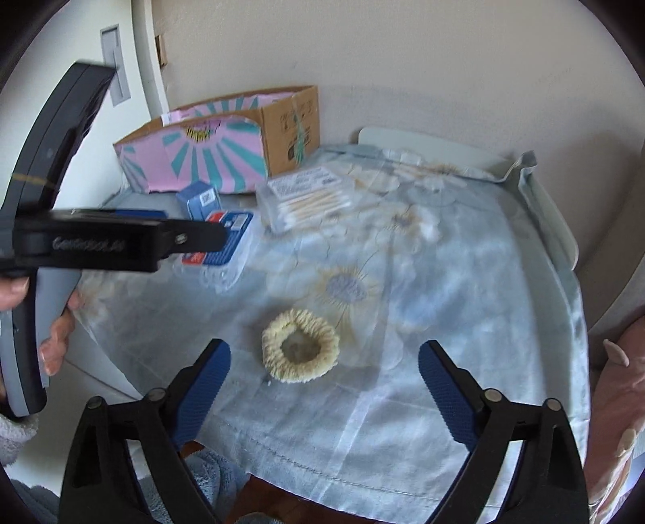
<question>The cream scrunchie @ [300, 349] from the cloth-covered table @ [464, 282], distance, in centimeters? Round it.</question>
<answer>13cm</answer>
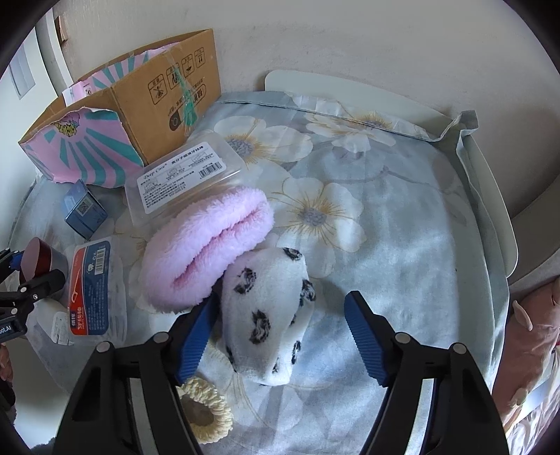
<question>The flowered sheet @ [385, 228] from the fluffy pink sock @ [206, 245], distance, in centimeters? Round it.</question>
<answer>12cm</answer>
